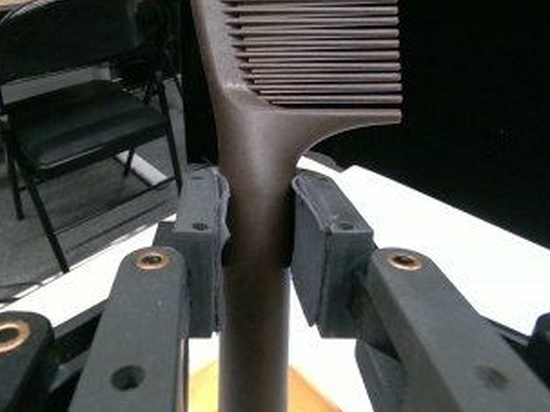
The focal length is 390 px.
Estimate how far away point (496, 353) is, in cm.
5.3
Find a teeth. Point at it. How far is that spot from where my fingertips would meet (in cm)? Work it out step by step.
Where the fingertips would meet: at (264, 224), depth: about 11.2 cm
Teeth: at (313, 33), depth: about 10.1 cm
Ahead = object depth - fingertip depth = 10.1 - 11.2 = -1.1 cm
Right of the fingertips: about 1.2 cm
Down from the fingertips: about -5.0 cm
Straight-line distance = sqrt(ahead^2 + right^2 + down^2) = sqrt((-1.1)^2 + 1.2^2 + (-5.0)^2) = 5.3 cm
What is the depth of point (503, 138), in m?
0.918
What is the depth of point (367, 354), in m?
0.076
